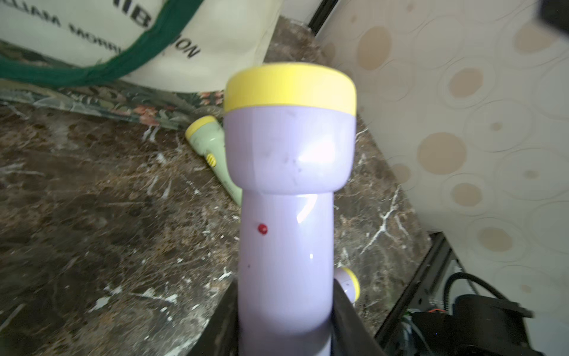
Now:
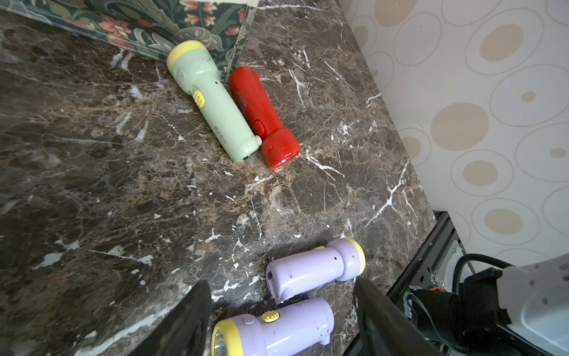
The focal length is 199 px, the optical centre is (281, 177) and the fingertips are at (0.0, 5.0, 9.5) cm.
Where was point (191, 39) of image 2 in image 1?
[204, 114]
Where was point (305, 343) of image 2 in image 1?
out of view
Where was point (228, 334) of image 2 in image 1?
out of view
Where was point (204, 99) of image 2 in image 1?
[215, 160]
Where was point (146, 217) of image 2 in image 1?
[171, 262]
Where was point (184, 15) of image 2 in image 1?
[199, 101]
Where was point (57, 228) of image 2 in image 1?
[105, 276]
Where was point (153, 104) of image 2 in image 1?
[174, 166]
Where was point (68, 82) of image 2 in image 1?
[112, 158]
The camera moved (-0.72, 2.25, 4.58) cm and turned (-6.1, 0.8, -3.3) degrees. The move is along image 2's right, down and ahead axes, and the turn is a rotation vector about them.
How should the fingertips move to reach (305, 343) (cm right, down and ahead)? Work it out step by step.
In image 1: out of view, so can't triangulate
Depth by eye ≈ 18.8 cm
Right of the camera ≈ 2.2 cm
Down from the camera ≈ 14.6 cm
Offset = (right, down, depth) - fingertips = (2.2, 14.6, 18.8) - (0.0, 5.0, 9.5) = (2.2, 9.6, 9.3) cm
Is that point where the fingertips would close? no
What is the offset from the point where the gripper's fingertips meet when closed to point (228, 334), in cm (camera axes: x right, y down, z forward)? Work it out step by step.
In image 1: out of view, so can't triangulate
Depth by eye ≈ 15.4 cm
Right of the camera ≈ -4.1 cm
Down from the camera ≈ 11.4 cm
Offset = (right, down, depth) - fingertips = (-4.1, 11.4, 15.4) - (0.0, 5.0, 9.5) = (-4.1, 6.4, 5.9) cm
Is that point where the fingertips would close? no
